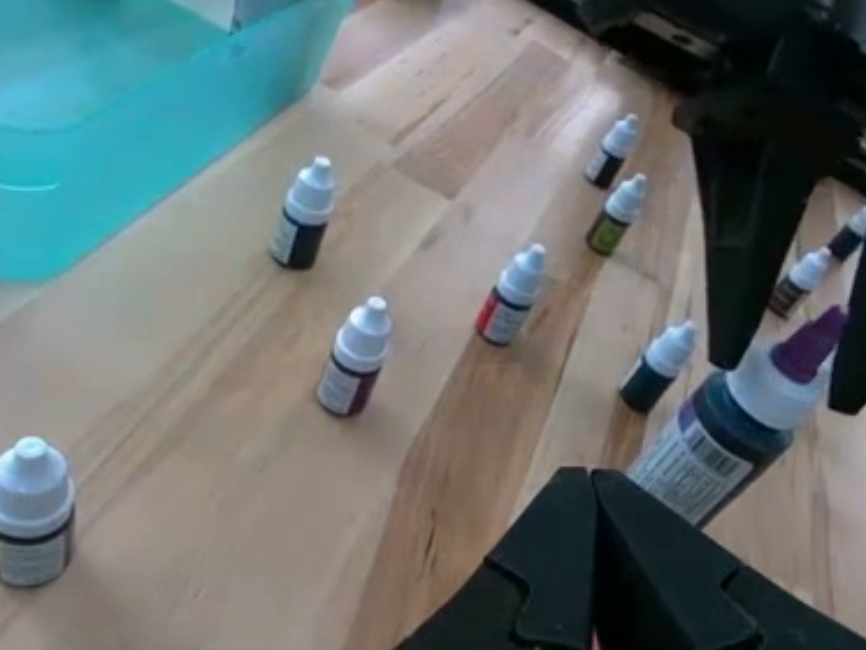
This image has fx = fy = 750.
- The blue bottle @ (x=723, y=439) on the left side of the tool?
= nope
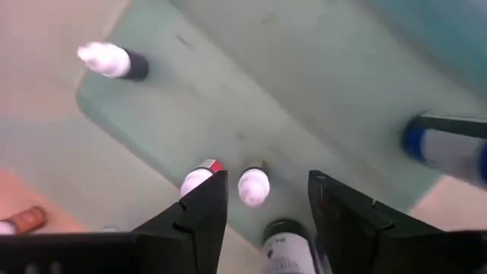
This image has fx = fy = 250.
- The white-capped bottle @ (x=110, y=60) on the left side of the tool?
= yep
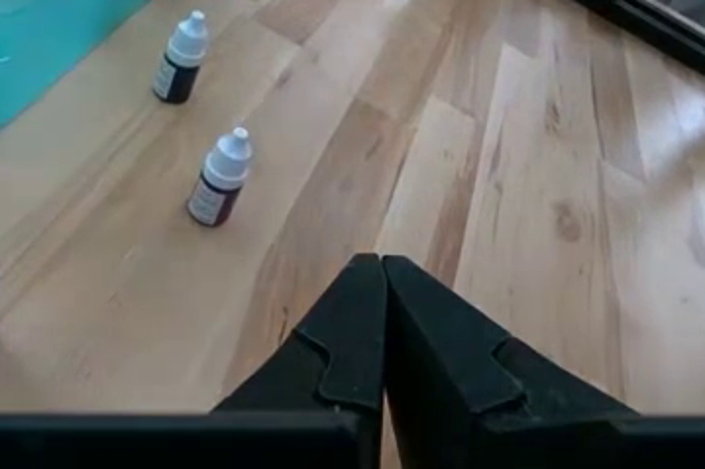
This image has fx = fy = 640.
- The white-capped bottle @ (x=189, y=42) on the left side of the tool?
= yep
